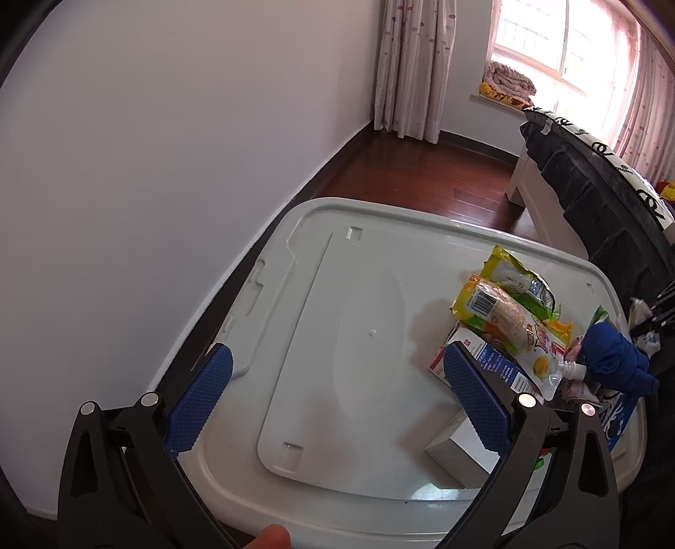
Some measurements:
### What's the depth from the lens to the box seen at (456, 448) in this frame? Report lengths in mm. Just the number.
141

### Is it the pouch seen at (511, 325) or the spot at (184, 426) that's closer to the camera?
spot at (184, 426)

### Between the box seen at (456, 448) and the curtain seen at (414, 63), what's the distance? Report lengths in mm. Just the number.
1903

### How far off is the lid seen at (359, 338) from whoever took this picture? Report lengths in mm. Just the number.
261

